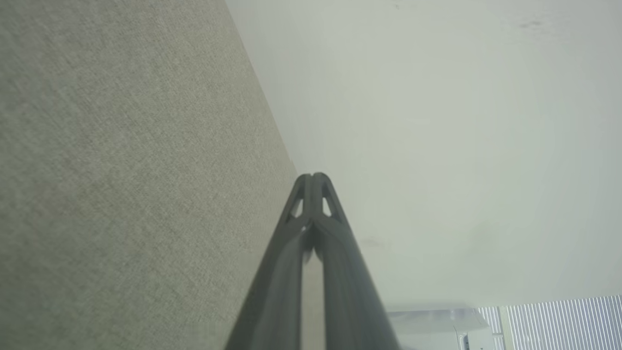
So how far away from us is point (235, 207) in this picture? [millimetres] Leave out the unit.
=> 260
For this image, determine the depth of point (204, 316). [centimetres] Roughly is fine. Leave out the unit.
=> 21
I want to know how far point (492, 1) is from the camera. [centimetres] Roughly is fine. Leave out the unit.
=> 39
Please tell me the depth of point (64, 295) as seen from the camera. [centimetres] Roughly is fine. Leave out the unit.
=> 13
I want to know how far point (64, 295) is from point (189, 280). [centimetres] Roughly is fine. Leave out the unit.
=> 8
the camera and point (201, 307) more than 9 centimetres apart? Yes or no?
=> yes
